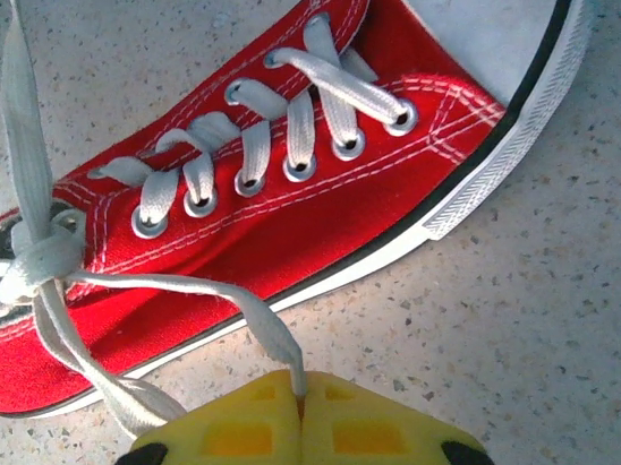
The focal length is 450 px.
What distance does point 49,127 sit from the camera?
21.2 centimetres

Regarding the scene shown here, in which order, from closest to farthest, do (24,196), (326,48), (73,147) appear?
(24,196) < (326,48) < (73,147)

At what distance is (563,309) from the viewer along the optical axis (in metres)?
0.139

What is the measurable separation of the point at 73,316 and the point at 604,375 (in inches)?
6.22

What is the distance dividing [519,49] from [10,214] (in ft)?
0.493

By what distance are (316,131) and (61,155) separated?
0.470 ft

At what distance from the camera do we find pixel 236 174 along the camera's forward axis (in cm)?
12.4

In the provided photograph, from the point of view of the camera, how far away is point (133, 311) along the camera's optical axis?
0.449ft

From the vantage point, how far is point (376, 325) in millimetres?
153

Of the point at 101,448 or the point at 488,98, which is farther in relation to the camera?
the point at 101,448

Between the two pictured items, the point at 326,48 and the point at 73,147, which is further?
the point at 73,147

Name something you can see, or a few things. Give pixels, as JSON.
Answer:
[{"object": "sneaker", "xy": [215, 283]}]

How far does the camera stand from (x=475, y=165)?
4.89 inches

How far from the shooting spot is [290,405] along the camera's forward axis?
7.5 centimetres

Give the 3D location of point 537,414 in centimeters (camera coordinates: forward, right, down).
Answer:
(13.5, 6.9, 5.5)

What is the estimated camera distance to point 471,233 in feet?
0.495

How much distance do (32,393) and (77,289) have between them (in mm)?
49

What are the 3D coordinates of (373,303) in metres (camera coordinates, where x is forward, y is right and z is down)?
(0.155, 0.022, 0.025)
